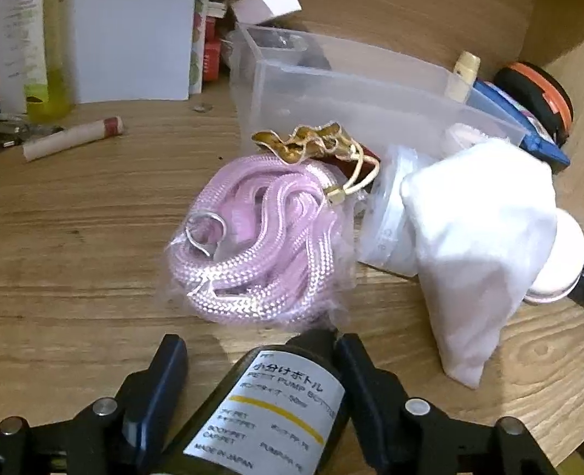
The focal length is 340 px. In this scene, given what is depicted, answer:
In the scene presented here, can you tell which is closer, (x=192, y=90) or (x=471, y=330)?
(x=471, y=330)

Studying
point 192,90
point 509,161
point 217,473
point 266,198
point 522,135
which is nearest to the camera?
point 217,473

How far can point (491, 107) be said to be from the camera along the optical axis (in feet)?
0.941

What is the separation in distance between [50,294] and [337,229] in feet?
0.473

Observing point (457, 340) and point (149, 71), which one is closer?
point (457, 340)

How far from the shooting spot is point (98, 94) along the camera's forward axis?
27.4 cm

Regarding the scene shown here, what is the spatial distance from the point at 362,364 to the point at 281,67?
6.35 inches

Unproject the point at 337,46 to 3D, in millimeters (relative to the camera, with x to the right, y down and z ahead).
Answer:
(52, -202, 313)

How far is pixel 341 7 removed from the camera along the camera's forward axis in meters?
0.375

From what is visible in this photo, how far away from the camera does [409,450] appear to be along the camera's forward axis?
63 mm

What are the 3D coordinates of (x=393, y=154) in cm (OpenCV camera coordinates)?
(4.8, -3.9, 15.0)

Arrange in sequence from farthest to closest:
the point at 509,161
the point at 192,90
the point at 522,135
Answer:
the point at 192,90
the point at 522,135
the point at 509,161

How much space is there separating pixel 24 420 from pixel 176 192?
15.9 cm

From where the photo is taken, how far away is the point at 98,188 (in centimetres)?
18.7

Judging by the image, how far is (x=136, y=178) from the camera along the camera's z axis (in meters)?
0.200

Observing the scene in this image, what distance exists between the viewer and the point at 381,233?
15.5 cm

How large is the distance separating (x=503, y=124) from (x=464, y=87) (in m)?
0.116

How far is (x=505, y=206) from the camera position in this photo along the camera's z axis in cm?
11.6

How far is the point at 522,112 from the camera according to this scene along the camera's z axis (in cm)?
37.1

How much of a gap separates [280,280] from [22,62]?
0.301m

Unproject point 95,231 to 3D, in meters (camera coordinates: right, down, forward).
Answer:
(-0.106, -0.005, 0.162)

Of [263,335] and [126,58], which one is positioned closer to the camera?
[263,335]

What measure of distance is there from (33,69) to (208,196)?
22.9cm
